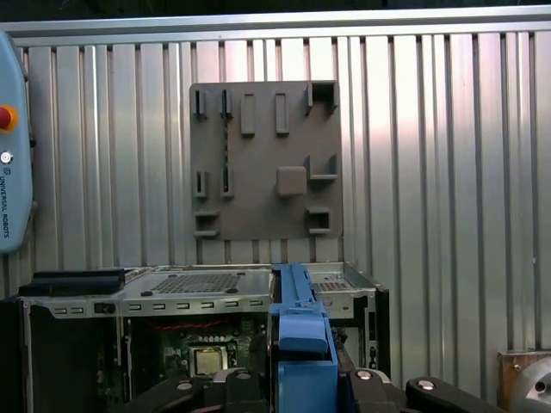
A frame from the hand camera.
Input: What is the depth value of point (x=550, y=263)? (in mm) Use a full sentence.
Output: Point (x=550, y=263) sits 477 mm from the camera.
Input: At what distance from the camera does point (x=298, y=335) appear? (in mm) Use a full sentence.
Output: The distance from the camera to point (x=298, y=335) is 120 mm.
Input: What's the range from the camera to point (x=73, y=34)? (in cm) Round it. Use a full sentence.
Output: Point (x=73, y=34) appears at a camera distance of 48 cm.
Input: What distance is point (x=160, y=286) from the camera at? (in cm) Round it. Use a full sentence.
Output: The distance from the camera to point (x=160, y=286) is 35 cm.
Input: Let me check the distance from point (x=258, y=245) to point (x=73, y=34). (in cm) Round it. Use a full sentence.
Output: As the crow flies, point (x=258, y=245) to point (x=73, y=34) is 40 cm.
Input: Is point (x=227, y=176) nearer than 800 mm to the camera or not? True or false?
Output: true
